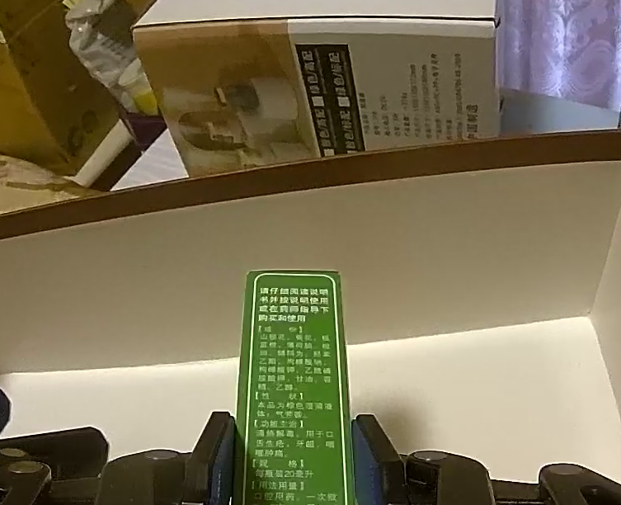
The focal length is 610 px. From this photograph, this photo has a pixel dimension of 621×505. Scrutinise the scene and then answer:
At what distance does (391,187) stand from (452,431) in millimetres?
116

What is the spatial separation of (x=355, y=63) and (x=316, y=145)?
6.0cm

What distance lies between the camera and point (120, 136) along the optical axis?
1.07 m

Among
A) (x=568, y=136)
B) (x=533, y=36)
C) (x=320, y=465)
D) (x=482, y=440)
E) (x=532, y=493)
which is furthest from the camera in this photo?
(x=533, y=36)

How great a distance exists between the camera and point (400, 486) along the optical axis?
0.325 ft

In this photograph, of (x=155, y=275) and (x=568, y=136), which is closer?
(x=568, y=136)

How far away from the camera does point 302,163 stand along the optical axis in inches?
8.68

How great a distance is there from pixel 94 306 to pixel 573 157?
216 mm

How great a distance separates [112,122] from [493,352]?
965 millimetres

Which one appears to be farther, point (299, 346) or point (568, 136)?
point (568, 136)

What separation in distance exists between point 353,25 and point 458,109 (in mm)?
62

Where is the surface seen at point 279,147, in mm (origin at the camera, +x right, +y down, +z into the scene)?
(-17, -57, 330)

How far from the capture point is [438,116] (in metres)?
0.28

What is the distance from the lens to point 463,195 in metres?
0.23

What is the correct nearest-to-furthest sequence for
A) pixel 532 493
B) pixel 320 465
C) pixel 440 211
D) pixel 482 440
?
1. pixel 532 493
2. pixel 320 465
3. pixel 440 211
4. pixel 482 440

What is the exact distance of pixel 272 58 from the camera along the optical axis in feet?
0.94

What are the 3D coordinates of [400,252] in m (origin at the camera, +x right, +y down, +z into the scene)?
(0.037, 0.000, 0.250)

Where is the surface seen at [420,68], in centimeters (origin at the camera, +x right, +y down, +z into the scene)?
(4.9, -8.3, 26.6)

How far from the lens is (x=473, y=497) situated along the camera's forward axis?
82 mm

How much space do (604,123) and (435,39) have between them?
0.19 m

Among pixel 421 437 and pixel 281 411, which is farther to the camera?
pixel 421 437

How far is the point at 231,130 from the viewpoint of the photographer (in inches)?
12.97

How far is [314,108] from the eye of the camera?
0.30 meters
